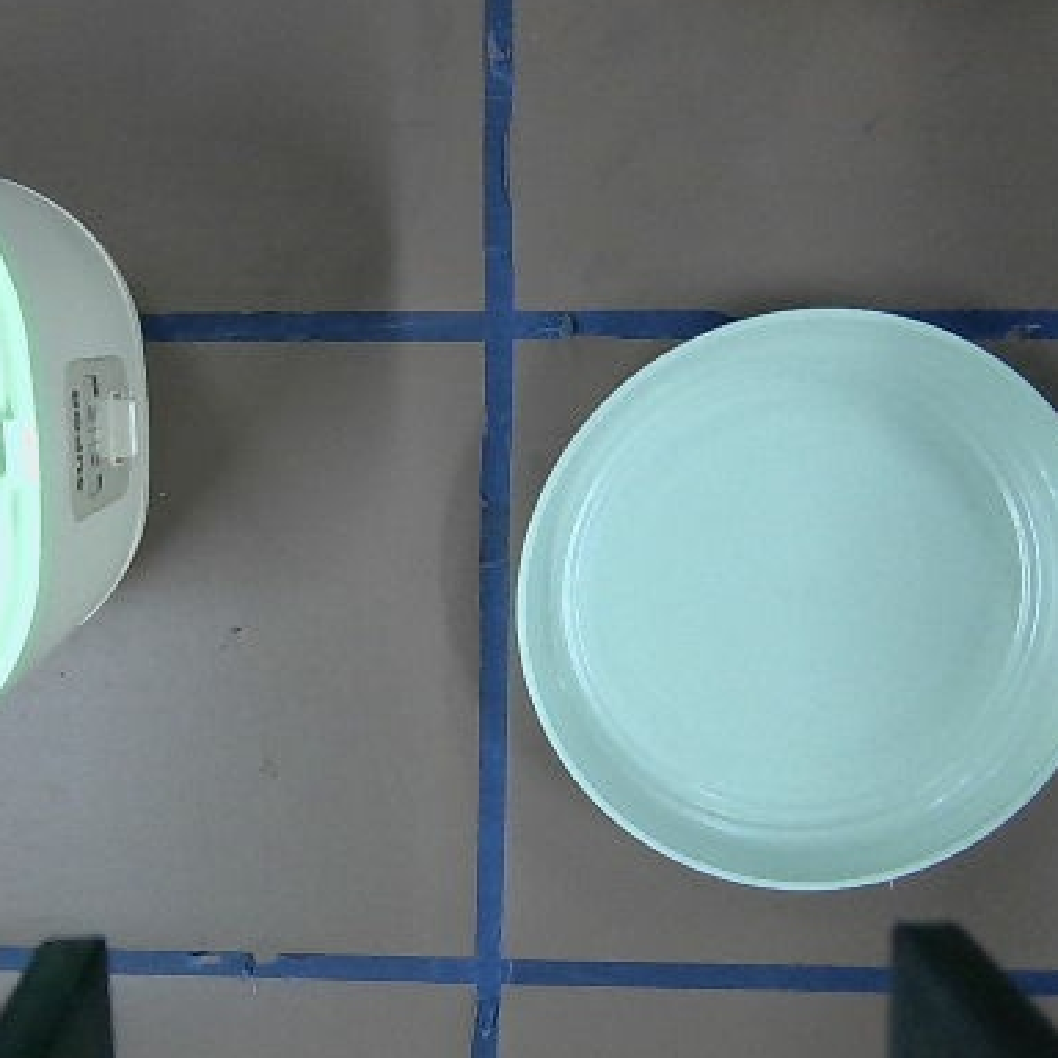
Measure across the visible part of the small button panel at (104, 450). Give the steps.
Physical size: about 4.1 cm
Edge pixels: (101, 359), (107, 505)
Size in the image = sqrt((107 - 101)^2 + (505 - 359)^2) = 146 px
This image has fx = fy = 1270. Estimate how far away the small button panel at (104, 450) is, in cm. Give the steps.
Depth = focal length * physical size / size in the image = 1270 * 4.1 / 146 = 35.7 cm
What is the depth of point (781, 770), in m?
0.454
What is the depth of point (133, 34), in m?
0.439
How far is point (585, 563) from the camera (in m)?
0.441
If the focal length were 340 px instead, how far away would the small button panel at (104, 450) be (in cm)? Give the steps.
Depth = focal length * physical size / size in the image = 340 * 4.1 / 146 = 9.5 cm
